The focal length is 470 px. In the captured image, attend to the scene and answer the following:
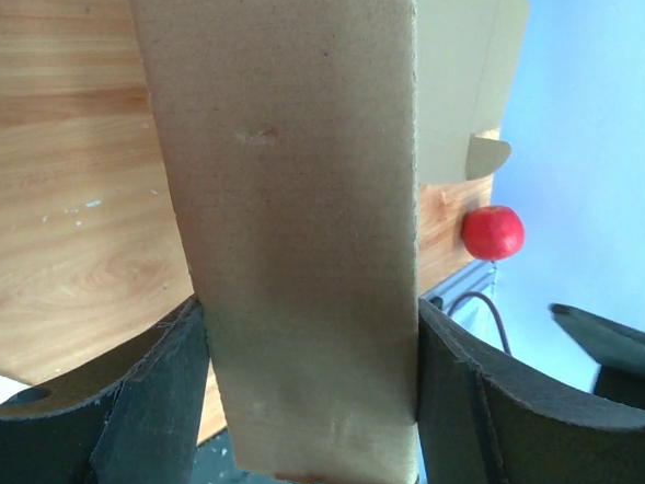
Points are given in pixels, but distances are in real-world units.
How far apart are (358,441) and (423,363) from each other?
0.108 ft

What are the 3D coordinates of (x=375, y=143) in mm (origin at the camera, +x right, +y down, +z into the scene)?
(11, -21, 102)

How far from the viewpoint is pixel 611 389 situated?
26.4 cm

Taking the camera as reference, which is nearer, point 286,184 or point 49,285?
point 286,184

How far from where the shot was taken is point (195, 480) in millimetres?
379

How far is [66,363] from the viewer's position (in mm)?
275

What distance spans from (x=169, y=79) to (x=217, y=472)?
37.9 centimetres

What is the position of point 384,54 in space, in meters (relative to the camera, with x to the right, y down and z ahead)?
(0.012, -0.037, 0.094)

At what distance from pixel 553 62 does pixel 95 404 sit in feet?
2.46

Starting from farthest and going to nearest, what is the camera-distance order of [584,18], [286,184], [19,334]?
[584,18], [19,334], [286,184]

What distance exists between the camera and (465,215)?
2.171ft

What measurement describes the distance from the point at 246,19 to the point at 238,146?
2.6cm

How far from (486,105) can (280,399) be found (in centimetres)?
57.8

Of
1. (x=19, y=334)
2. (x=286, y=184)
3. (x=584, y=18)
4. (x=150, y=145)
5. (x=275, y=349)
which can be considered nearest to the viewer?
(x=286, y=184)

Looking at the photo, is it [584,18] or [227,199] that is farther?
[584,18]

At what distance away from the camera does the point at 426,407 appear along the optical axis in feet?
0.41

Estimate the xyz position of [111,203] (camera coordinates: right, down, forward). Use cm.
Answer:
(-12.3, -2.3, 27.2)

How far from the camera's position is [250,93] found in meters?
0.10

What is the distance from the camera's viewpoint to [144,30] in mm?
99

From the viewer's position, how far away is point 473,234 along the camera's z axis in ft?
2.12

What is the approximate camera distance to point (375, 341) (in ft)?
0.40

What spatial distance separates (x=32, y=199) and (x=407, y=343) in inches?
8.39

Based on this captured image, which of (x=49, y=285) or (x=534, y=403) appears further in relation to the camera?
(x=49, y=285)
